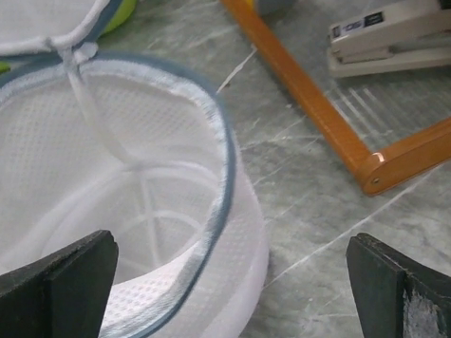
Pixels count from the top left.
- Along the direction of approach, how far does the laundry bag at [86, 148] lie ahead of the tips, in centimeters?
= 11
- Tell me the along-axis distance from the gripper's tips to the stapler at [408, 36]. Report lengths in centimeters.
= 21
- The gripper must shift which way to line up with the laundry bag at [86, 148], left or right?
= left
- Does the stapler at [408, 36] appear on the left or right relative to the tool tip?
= right
